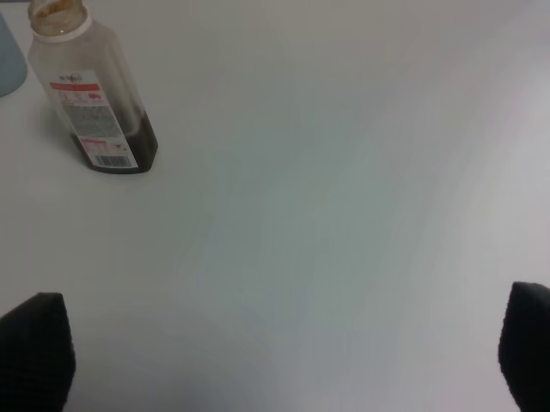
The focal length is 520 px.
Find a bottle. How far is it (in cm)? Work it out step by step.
Position in the image: (77, 62)
Endpoints: (49, 101), (129, 70)
Apparent span = √((129 − 49)² + (101 − 70)²) = 86 px
Actual span ≈ 6.0 cm
Distance = focal length × actual span ÷ apparent span = 520 × 6.0 ÷ 86 = 36.3 cm
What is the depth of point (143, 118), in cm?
40.4
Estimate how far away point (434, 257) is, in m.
0.359
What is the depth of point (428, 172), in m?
0.409
